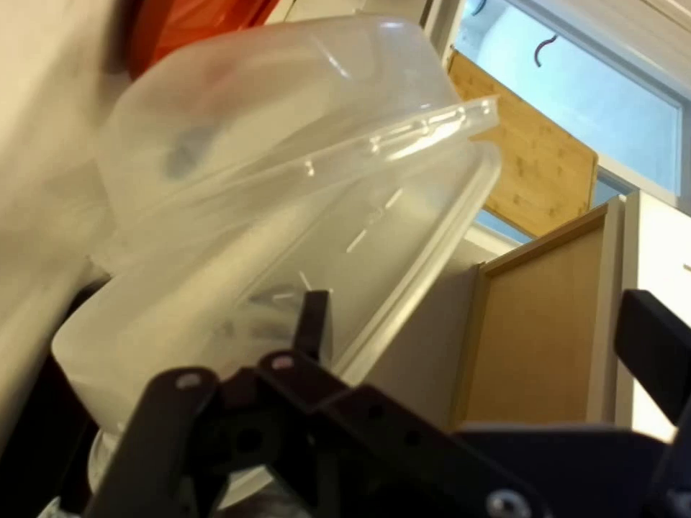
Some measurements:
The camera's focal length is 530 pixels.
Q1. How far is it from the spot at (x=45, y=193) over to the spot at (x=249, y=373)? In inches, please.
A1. Around 5.4 inches.

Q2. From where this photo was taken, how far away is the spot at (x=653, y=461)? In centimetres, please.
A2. Around 8.5 centimetres.

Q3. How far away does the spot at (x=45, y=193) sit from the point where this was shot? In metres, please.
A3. Around 0.209 metres.

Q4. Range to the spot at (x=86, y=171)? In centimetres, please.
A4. Around 24.1 centimetres.

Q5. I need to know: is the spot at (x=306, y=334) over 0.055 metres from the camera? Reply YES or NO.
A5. YES.

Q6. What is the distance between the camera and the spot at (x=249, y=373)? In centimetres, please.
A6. Around 12.1 centimetres.

